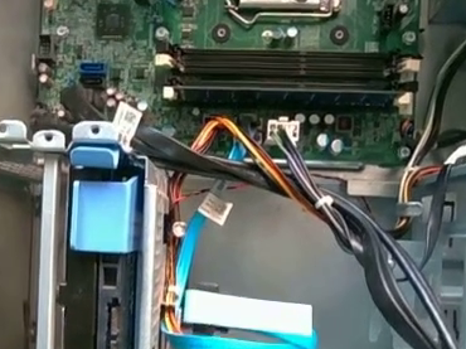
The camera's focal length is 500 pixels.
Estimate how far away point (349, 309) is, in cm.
33.7
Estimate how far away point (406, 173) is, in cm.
30.2
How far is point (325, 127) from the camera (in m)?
0.314
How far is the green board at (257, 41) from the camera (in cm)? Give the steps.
Actual span ≈ 24.3 cm
Edge pixels: (41, 31), (417, 50)
Span in pixels = sqrt((417 - 41)^2 + (50 - 31)^2) = 376 px
Depth = focal length * actual span / span in pixels = 500 * 24.3 / 376 = 32.3 cm
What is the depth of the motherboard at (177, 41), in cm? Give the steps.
Actual span ≈ 24.1 cm
Edge pixels: (40, 37), (419, 50)
Span in pixels = sqrt((419 - 40)^2 + (50 - 37)^2) = 379 px
Depth = focal length * actual span / span in pixels = 500 * 24.1 / 379 = 31.8 cm
